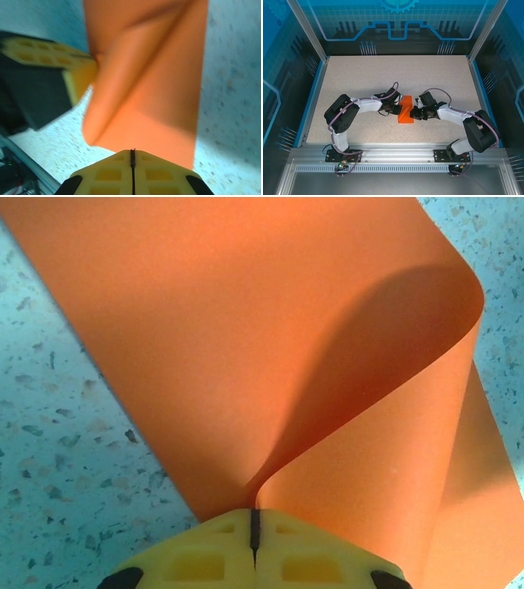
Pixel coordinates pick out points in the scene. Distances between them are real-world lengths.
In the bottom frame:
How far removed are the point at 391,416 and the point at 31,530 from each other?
0.089 metres

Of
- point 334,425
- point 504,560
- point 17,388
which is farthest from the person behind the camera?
point 504,560

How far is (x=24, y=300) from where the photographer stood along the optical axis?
73 mm

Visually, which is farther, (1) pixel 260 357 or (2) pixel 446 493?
(2) pixel 446 493

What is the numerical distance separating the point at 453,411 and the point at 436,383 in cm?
1.1

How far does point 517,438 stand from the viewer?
129 millimetres

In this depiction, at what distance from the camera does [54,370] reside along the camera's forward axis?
76mm

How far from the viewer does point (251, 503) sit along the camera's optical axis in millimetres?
93

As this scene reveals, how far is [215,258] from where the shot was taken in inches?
3.38

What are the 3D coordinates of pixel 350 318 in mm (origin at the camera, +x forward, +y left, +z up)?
(100, -24, 20)

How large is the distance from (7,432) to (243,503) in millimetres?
56

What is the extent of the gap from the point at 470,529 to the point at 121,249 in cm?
13.7

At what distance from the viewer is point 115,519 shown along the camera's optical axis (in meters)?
0.083

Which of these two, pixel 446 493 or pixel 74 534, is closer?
pixel 74 534

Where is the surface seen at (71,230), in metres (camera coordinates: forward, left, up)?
(0.075, 0.040, 0.035)

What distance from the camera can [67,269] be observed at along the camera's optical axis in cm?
7.5

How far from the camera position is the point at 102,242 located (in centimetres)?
7.7

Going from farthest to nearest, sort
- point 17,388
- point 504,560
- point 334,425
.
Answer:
point 504,560, point 334,425, point 17,388

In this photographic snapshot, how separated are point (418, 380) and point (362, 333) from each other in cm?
1.9

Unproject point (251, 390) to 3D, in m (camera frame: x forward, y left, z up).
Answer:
(0.091, 0.003, 0.001)

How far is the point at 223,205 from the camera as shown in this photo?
0.086 metres

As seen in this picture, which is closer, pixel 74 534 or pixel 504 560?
pixel 74 534

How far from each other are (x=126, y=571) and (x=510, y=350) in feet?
0.435
